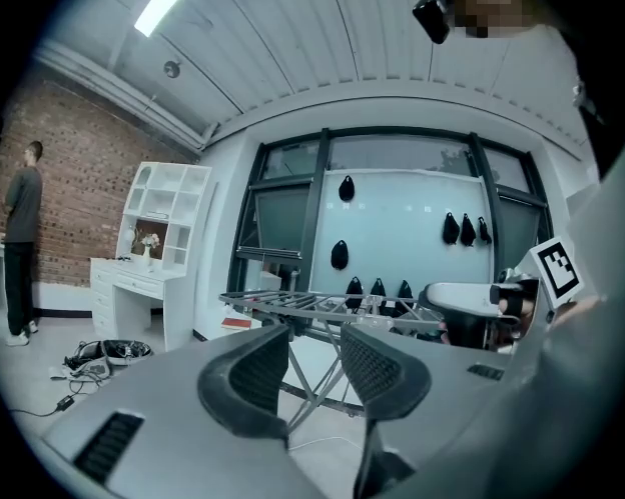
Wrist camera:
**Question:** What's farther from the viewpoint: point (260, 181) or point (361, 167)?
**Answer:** point (260, 181)

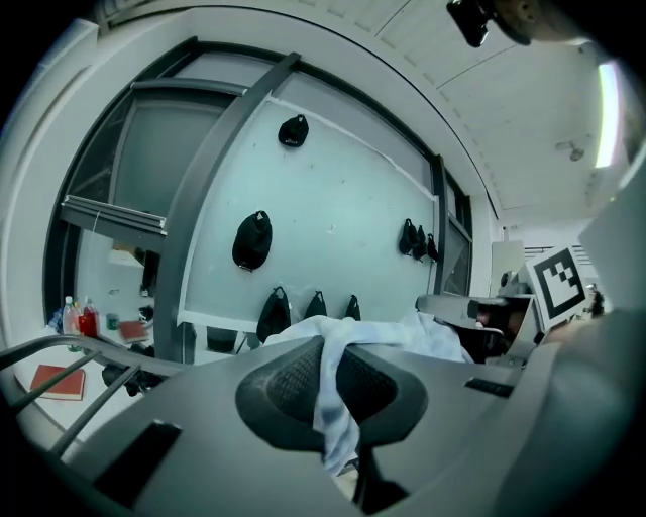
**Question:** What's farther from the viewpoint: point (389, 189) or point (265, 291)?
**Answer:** point (389, 189)

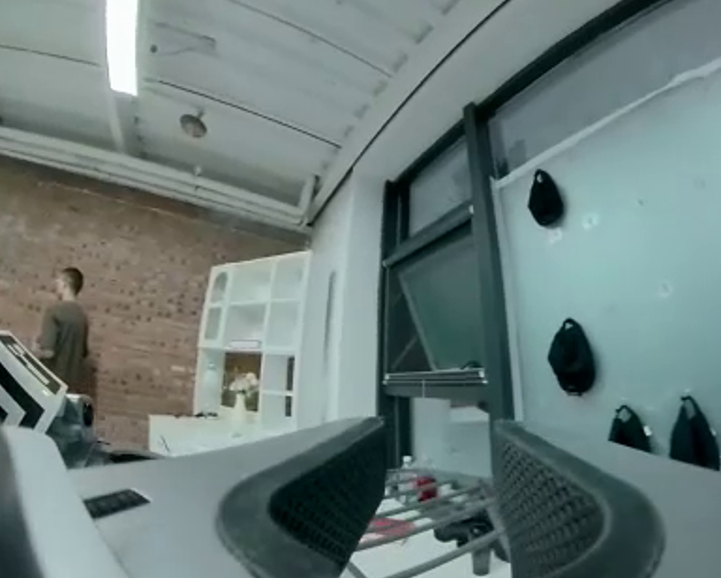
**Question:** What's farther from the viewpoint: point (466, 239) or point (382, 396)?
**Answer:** point (382, 396)

